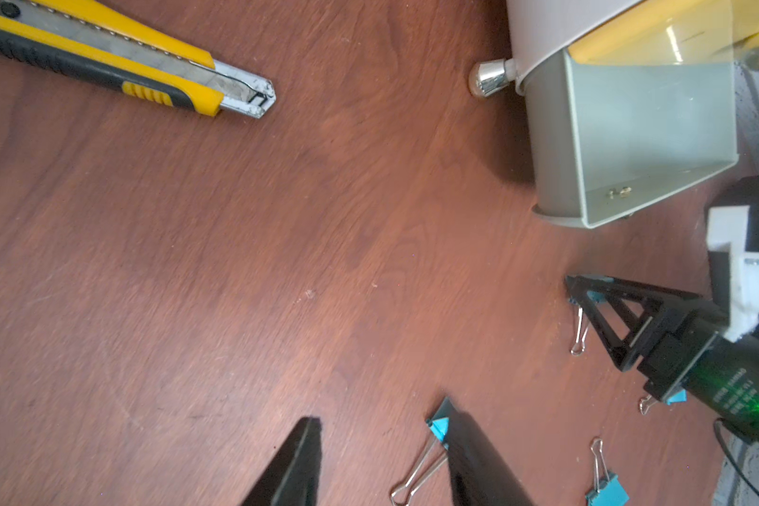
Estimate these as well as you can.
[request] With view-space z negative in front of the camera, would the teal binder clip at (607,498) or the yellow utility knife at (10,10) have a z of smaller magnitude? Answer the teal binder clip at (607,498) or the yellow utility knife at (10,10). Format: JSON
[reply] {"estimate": "the yellow utility knife"}
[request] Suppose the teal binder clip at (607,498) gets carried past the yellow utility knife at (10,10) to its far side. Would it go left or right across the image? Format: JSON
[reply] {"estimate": "left"}
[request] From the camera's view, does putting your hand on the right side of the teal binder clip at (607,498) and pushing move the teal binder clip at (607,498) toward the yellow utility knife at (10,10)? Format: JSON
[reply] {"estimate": "yes"}
